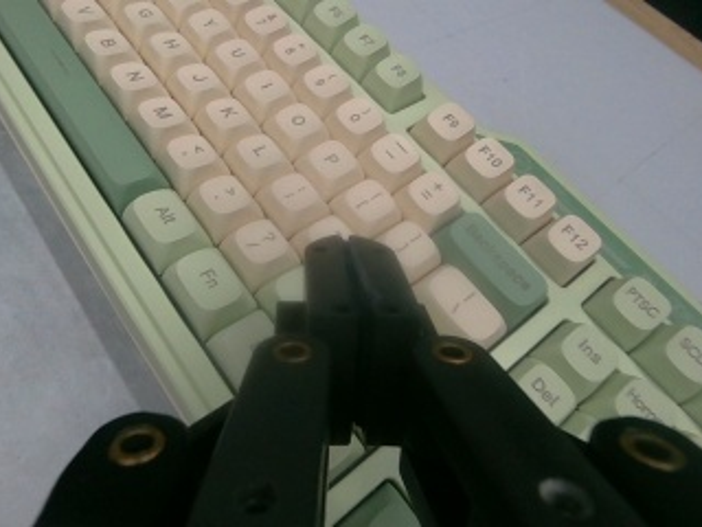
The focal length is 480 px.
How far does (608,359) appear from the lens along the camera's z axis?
0.459 ft

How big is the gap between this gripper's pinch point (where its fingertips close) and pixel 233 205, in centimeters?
4.7

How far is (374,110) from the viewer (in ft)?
0.549

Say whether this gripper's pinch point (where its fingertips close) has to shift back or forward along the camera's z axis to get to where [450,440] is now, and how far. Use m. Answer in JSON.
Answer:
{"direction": "back", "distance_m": 0.051}

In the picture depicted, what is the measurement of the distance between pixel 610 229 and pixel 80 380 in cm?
18.0

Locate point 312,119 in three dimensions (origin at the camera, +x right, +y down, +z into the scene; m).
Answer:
(-0.013, -0.049, 0.161)

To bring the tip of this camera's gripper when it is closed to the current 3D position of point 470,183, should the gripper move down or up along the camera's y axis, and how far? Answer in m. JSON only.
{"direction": "up", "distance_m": 0.034}

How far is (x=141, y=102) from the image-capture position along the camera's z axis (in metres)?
0.147

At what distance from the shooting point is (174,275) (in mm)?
123

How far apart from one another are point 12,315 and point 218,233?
6.6 centimetres

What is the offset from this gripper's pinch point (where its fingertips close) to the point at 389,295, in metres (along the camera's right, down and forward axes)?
(0.008, -0.001, -0.030)

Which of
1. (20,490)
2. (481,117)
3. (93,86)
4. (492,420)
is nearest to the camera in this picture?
(492,420)

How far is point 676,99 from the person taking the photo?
0.304 meters

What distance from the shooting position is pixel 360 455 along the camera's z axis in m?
0.114

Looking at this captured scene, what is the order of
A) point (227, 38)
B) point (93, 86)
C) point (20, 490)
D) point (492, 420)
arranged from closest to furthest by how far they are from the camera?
1. point (492, 420)
2. point (20, 490)
3. point (93, 86)
4. point (227, 38)

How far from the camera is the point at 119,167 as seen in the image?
0.135 m

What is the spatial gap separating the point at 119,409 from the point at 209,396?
1.30 inches

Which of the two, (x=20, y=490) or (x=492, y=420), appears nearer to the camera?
(x=492, y=420)

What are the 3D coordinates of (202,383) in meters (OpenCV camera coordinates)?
(-0.038, 0.030, 0.118)

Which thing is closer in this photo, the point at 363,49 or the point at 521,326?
the point at 521,326

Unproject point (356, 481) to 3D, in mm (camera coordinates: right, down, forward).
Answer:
(1, 53, 116)

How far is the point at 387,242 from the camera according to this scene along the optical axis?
0.478 ft

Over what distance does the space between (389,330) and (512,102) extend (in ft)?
0.715

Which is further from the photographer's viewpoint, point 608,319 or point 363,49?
point 363,49

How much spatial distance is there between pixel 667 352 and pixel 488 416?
0.112 m

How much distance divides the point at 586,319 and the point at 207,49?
159 millimetres

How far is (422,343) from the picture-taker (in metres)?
0.076
